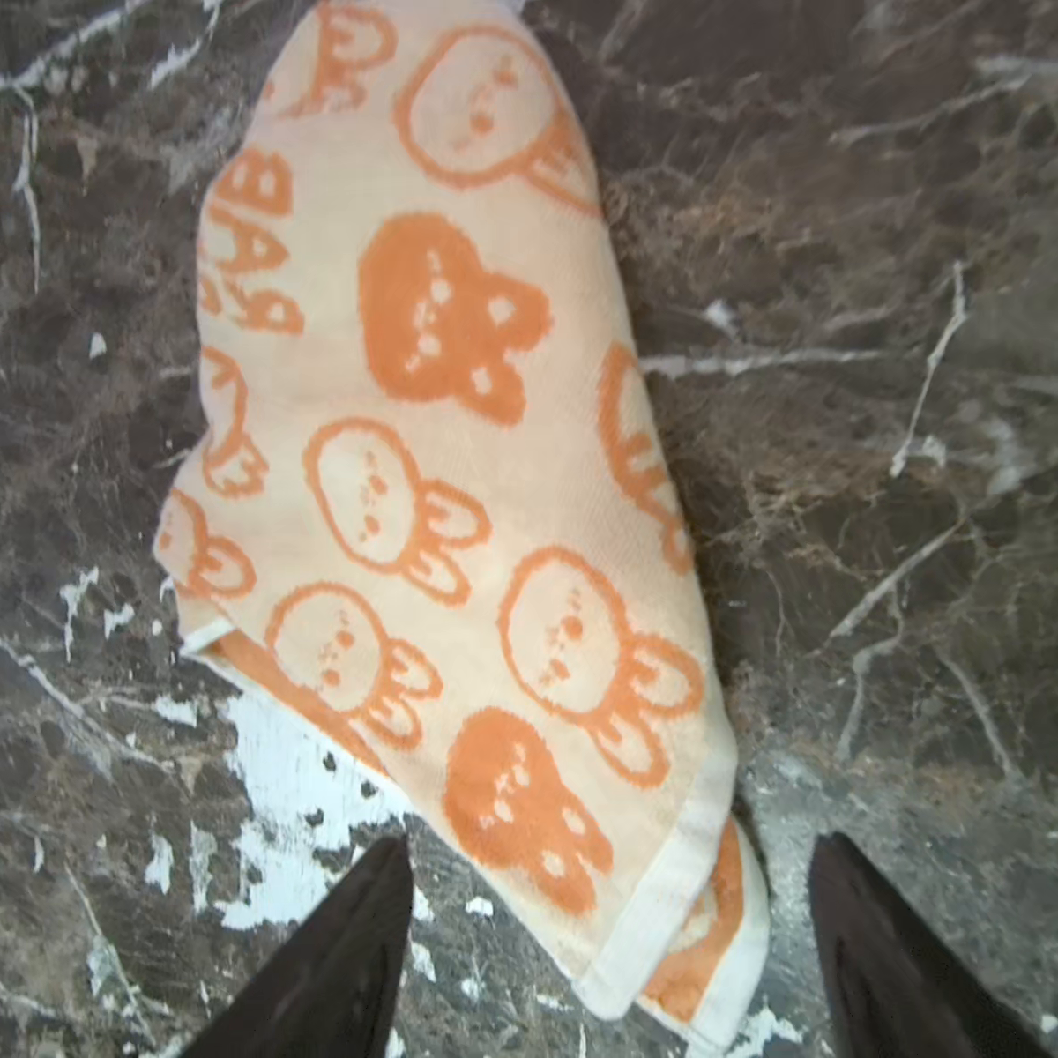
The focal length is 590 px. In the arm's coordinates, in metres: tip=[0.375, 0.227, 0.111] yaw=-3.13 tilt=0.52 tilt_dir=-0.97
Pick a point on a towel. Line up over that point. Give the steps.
Towel: pixel (425, 548)
Going straight down, the gripper lands at: (674, 728)
Offset right in the image ≈ -0.076 m
Offset up in the image ≈ 0.043 m
Image right, in the arm's axes = (cos(yaw), sin(yaw)) = (cos(-3.13), sin(-3.13)) = (-1.000, -0.012)
Image up, in the arm's axes = (-sin(yaw), cos(yaw)) = (0.012, -1.000)
Move = offset right × image right + offset up × image up = -0.076 × (-1.000, -0.012) + 0.043 × (0.012, -1.000) = (0.077, -0.042) m
New position = tip + move = (0.375, 0.227) + (0.077, -0.042) = (0.452, 0.185) m
Distance to move = √(0.077² + (-0.042)²) = 0.088 m
Lined up before moving (within 0.02 m)? 0.088 ≥ 0.02, so no
